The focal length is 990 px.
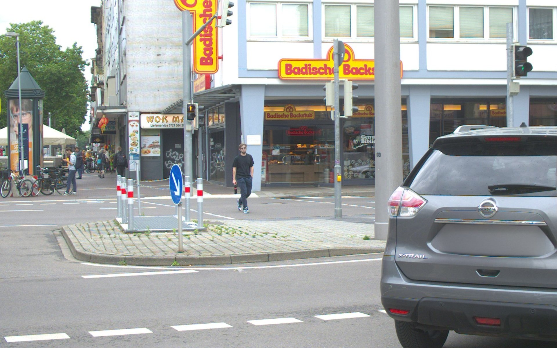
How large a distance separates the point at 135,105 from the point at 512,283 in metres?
43.2

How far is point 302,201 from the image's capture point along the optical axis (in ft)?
98.4

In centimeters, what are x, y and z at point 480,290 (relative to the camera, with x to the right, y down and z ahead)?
(125, 73, 608)

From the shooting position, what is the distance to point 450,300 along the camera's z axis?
6.24 meters

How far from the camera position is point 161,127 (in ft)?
160

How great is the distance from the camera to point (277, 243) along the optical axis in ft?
52.3

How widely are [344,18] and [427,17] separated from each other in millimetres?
3080

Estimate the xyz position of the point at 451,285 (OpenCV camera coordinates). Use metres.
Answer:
(1.11, 0.72, 6.30)

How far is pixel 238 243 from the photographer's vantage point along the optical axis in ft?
52.8

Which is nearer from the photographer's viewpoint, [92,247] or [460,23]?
[92,247]

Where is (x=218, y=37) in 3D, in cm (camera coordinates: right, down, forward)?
(-213, -486, 3666)

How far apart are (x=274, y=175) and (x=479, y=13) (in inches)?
405

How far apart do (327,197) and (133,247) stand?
17327mm

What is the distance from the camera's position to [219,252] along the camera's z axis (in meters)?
14.4

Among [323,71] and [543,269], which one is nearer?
[543,269]

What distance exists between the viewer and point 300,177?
43598 millimetres

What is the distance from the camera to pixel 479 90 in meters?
36.7

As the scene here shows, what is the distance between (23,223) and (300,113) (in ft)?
58.7

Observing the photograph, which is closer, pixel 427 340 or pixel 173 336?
pixel 427 340

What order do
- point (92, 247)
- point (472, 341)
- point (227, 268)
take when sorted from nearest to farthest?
point (472, 341), point (227, 268), point (92, 247)

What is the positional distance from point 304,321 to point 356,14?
90.1 ft

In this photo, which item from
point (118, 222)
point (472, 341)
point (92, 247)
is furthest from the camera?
point (118, 222)

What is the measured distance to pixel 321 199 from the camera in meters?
30.5
